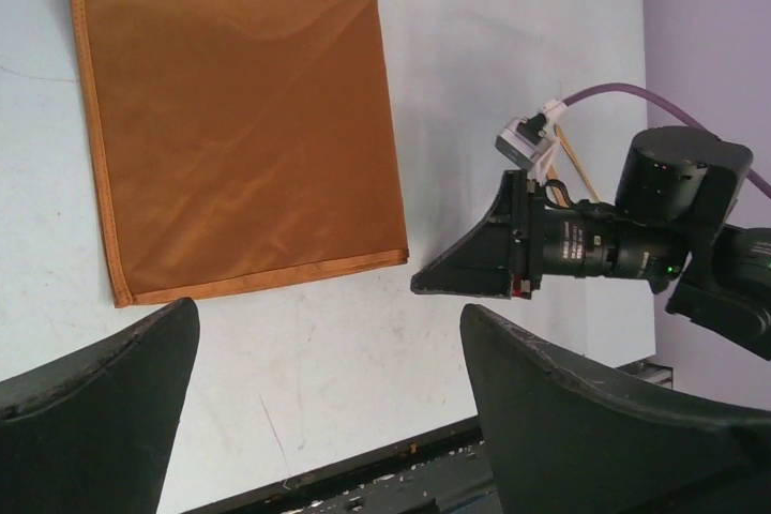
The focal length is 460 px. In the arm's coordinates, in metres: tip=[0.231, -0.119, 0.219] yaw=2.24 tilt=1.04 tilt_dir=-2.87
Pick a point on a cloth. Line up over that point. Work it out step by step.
Cloth: pixel (239, 109)
Where the gripper would land: (167, 295)
Offset right in the picture ~ 0.053 m
Offset up in the picture ~ 0.143 m
Picture right, in the arm's axes = (cos(yaw), sin(yaw)) = (cos(2.24), sin(2.24)) = (-0.620, 0.784)
Picture up, in the arm's axes = (-sin(yaw), cos(yaw)) = (-0.784, -0.620)
Move = offset right * picture right + offset up * picture up = 0.053 * (-0.620, 0.784) + 0.143 * (-0.784, -0.620) = (-0.145, -0.047) m
Target = tip + move = (0.231, -0.119) + (-0.145, -0.047) = (0.086, -0.166) m
Length of the move = sqrt((-0.145)**2 + (-0.047)**2) = 0.152 m
Already lined up (within 0.02 m)? 0.152 >= 0.02, so no
